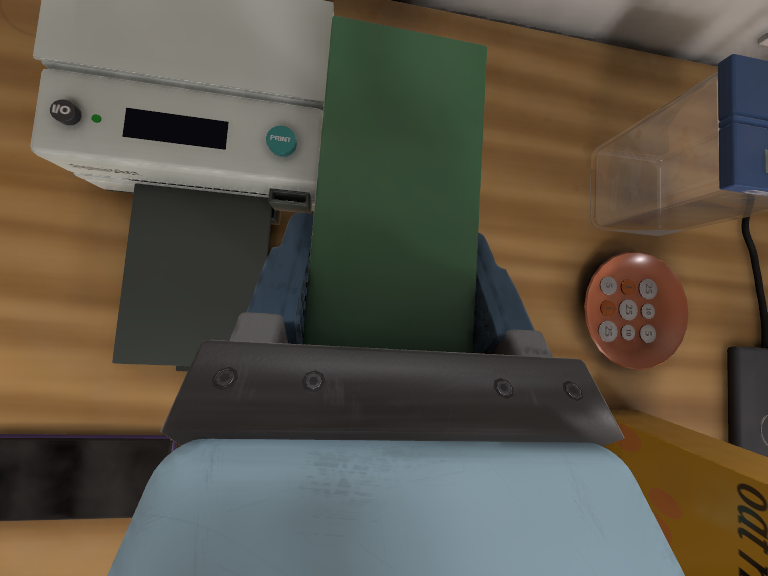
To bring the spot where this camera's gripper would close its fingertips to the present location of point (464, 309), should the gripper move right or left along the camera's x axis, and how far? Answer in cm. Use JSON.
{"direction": "right", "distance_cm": 2.7}

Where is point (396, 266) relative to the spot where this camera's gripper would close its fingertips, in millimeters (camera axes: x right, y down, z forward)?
(4, 7, -33)

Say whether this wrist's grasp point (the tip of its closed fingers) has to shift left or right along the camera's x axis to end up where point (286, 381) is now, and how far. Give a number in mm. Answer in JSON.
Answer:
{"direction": "left", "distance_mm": 21}

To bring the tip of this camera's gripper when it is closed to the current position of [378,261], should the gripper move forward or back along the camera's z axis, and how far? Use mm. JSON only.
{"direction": "back", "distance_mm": 34}

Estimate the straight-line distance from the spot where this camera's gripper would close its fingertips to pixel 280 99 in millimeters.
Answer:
181

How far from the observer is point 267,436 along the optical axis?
5.4 centimetres

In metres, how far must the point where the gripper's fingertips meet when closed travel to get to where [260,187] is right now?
0.159

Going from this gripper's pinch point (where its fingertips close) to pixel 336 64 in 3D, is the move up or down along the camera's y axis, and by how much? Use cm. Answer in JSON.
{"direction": "up", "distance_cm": 6.3}

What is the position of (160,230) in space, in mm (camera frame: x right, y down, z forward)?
(-188, -48, 241)

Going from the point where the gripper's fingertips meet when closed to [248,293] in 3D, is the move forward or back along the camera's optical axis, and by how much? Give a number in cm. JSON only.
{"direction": "forward", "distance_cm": 11.7}

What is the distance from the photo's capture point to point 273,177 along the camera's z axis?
0.719ft

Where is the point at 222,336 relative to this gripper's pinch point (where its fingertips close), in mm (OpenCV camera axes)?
(-137, 56, 112)

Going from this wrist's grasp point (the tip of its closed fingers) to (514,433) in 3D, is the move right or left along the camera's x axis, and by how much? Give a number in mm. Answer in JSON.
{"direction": "right", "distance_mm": 27}

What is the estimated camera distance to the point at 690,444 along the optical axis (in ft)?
0.795

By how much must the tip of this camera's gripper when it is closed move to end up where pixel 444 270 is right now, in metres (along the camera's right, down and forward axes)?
(0.020, 0.009, -0.031)

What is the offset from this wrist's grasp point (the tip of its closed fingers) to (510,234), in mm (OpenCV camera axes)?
(142, -46, 192)

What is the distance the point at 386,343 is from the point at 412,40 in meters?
0.108

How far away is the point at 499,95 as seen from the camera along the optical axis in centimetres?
33.1

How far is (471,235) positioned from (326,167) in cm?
5.5

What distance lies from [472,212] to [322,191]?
53 mm
